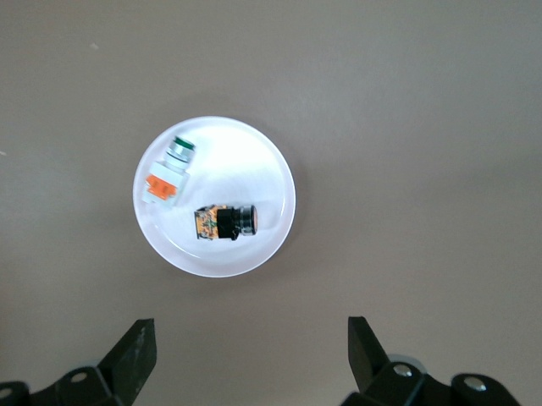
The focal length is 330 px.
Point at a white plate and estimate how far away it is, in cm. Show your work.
Pixel: (238, 169)
Edges: (133, 197), (295, 197)
Size in the image = 295 - 133 = 162 px
Physical size ≈ 18.3 cm
Distance from the camera = focal length * physical size / size in the image = 330 * 18.3 / 162 = 37.3 cm
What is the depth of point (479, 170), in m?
0.38
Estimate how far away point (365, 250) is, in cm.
39.6
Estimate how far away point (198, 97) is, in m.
0.37
